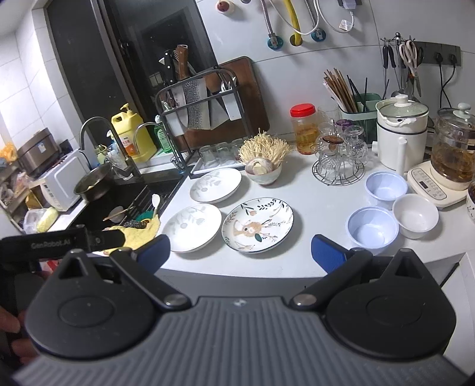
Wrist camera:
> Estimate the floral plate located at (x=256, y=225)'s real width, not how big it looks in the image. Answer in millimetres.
184 millimetres.
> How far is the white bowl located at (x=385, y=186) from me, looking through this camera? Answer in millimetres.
512 millimetres.
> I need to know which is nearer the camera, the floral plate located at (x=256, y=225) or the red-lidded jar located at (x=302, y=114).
The floral plate.
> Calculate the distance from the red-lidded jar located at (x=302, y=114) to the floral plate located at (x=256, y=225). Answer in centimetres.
41.4 centimetres.
